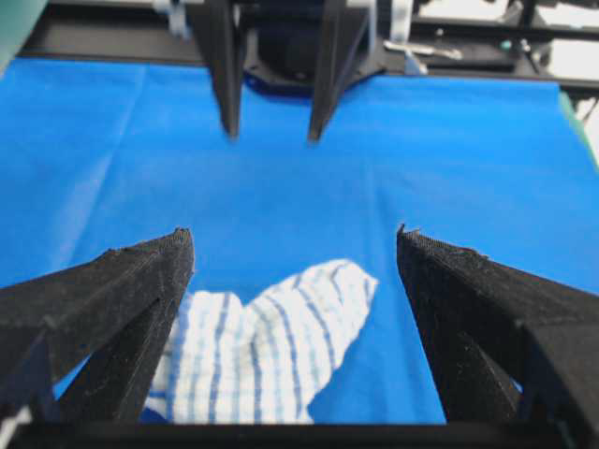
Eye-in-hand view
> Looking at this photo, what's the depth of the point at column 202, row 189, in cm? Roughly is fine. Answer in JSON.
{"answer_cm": 59}
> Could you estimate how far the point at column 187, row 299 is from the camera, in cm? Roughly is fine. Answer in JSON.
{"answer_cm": 44}
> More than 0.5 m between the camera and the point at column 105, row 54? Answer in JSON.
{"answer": true}
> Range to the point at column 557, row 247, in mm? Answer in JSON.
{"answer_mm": 552}
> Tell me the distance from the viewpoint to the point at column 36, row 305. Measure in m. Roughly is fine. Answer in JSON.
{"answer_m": 0.10}
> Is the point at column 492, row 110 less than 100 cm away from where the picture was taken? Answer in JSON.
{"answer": true}
